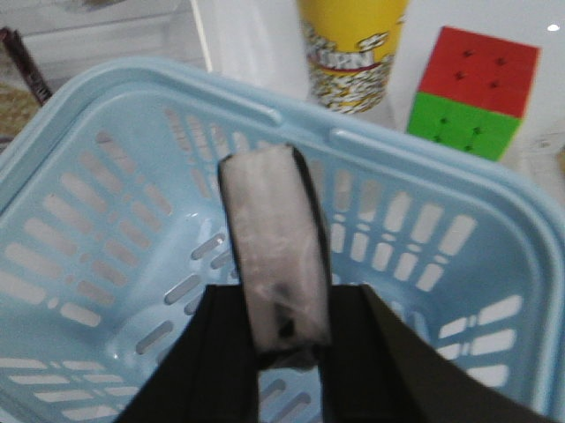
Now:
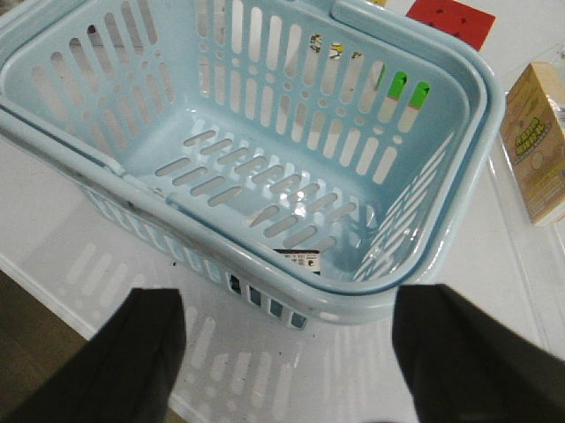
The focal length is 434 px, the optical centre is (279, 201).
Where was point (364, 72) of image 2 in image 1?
[385, 200]
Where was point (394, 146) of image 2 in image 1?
[438, 264]
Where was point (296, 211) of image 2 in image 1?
hidden
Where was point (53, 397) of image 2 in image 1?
on the gripper
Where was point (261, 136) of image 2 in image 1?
hidden
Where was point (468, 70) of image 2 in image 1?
[529, 216]
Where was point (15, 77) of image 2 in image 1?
out of view
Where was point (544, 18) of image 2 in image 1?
out of view
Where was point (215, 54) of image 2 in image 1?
[206, 166]
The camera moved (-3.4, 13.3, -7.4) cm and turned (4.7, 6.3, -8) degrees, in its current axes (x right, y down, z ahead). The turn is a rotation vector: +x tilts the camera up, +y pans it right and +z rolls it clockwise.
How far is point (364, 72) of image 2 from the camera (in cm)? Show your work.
In image 1: (385, 200)
Lens distortion: small
Corrected for the turn = (385, 200) rotated by (-4.7, -6.3, 8) degrees = (333, 247)
Parallax in y = 247 - 72 = 175 px
Pixels from centre = 247 - 201 = 46 px
Depth = (focal length × move down - pixels from centre × move ahead) / parallax = (434 × 13.3 - 46 × (-7.4)) / 175 = (5772.2 - (-340.4)) / 175 = 6112.6 / 175 = 34.9 cm
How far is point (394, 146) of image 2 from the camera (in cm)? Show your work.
In image 1: (438, 264)
Lens distortion: small
Corrected for the turn = (438, 264) rotated by (-4.7, -6.3, 8) degrees = (376, 316)
Parallax in y = 316 - 146 = 170 px
Pixels from centre = 316 - 201 = 115 px
Depth = (focal length × move down - pixels from centre × move ahead) / parallax = (434 × 13.3 - 115 × (-7.4)) / 170 = (5772.2 - (-851)) / 170 = 6623.2 / 170 = 39.0 cm
